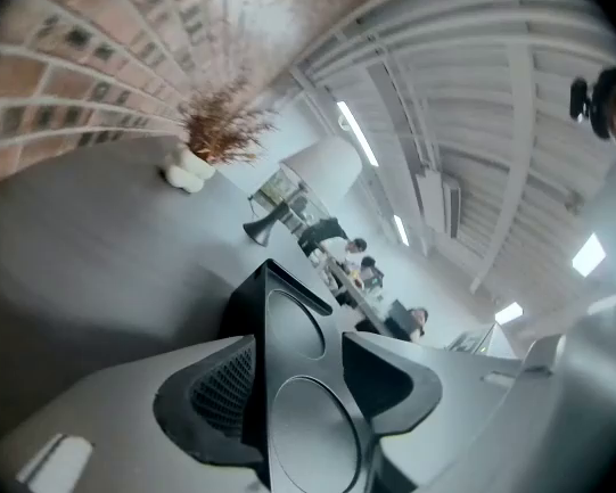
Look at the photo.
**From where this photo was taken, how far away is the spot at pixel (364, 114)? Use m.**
The spot at pixel (364, 114) lies at roughly 2.403 m from the camera.

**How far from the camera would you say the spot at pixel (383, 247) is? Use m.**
From the viewpoint of this photo, the spot at pixel (383, 247) is 4.540 m away.

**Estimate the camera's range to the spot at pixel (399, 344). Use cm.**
The spot at pixel (399, 344) sits 8.4 cm from the camera.

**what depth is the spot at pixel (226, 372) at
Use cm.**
Measured from the camera, the spot at pixel (226, 372) is 7.2 cm away.

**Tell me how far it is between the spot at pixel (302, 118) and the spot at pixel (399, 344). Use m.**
The direct distance between the spot at pixel (302, 118) and the spot at pixel (399, 344) works out to 3.996 m.

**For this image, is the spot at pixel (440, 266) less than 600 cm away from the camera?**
Yes

